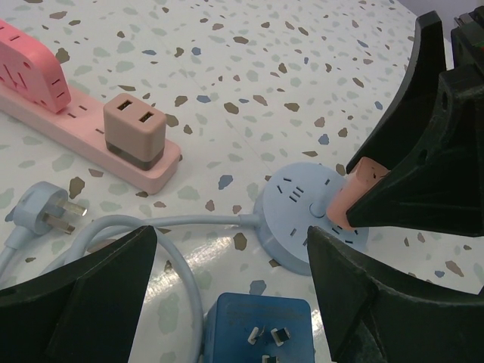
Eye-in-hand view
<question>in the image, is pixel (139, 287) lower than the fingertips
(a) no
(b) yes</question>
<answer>(b)</answer>
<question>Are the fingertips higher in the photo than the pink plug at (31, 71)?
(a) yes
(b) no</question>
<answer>(b)</answer>
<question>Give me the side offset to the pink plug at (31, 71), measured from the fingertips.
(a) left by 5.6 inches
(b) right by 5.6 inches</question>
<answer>(a)</answer>
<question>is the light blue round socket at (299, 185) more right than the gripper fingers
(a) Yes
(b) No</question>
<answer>(a)</answer>
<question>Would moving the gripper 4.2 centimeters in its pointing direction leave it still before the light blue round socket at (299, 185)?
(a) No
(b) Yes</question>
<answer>(b)</answer>
